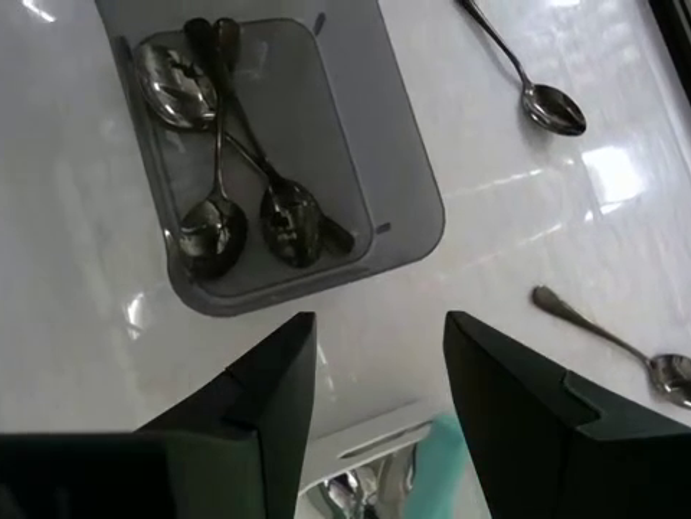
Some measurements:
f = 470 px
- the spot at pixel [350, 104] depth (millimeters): 314
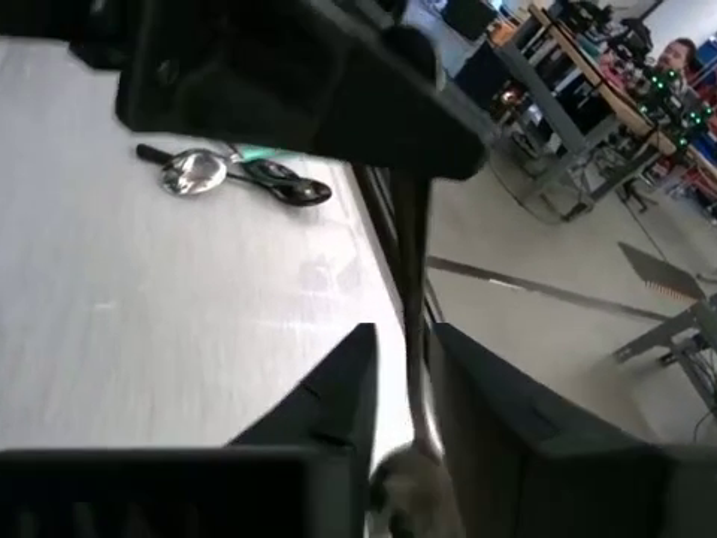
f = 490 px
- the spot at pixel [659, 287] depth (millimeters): 3897
